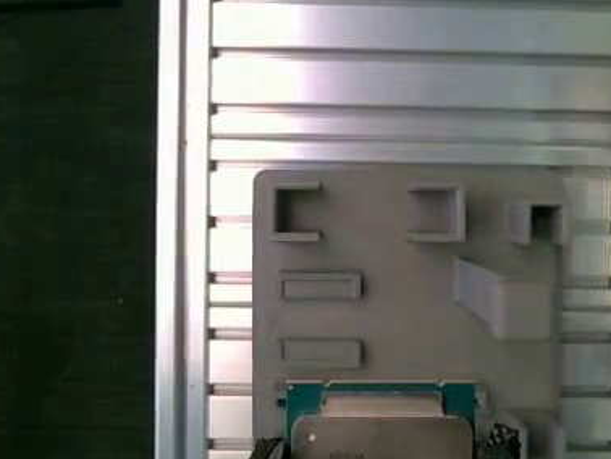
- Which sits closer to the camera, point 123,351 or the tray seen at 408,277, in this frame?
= tray seen at 408,277
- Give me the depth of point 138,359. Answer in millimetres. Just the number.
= 1316
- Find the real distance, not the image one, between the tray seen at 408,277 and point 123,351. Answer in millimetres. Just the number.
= 995
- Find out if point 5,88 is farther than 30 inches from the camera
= yes
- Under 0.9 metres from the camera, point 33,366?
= no
